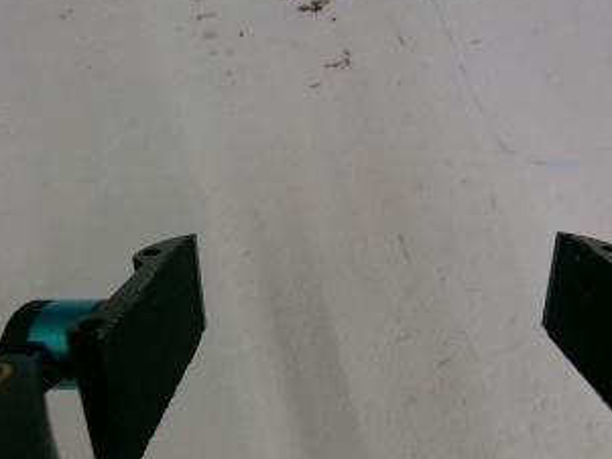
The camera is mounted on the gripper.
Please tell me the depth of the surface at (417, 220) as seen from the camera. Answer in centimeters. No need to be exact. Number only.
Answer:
21
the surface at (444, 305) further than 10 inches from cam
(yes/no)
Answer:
no
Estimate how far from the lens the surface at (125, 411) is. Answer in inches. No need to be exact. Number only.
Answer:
3
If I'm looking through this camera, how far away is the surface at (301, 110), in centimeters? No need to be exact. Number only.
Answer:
21
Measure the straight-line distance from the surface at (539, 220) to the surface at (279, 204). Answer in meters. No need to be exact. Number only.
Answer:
0.13
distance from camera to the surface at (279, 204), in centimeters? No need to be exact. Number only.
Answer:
20
